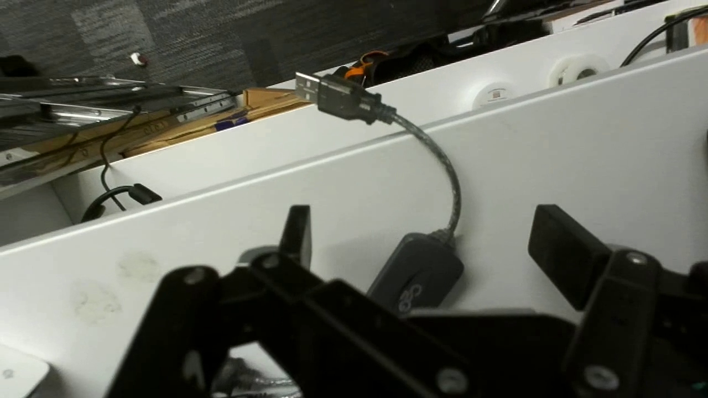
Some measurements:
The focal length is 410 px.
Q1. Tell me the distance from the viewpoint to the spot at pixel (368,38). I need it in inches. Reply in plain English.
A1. The estimated depth of the spot at pixel (368,38) from the camera is 55.8in.

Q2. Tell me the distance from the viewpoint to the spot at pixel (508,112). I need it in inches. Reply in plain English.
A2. The estimated depth of the spot at pixel (508,112) from the camera is 7.3in.

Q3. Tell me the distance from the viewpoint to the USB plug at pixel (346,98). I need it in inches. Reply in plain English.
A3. The estimated depth of the USB plug at pixel (346,98) from the camera is 7.1in.

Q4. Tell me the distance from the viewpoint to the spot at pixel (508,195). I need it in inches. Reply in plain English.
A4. The estimated depth of the spot at pixel (508,195) from the camera is 7.7in.

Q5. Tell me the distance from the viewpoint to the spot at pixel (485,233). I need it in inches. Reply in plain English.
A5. The estimated depth of the spot at pixel (485,233) from the camera is 7.9in.

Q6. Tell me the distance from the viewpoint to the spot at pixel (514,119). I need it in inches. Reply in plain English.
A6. The estimated depth of the spot at pixel (514,119) from the camera is 7.4in.

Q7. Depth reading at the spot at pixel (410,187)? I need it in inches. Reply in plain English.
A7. From the viewpoint of this photo, the spot at pixel (410,187) is 7.6in away.

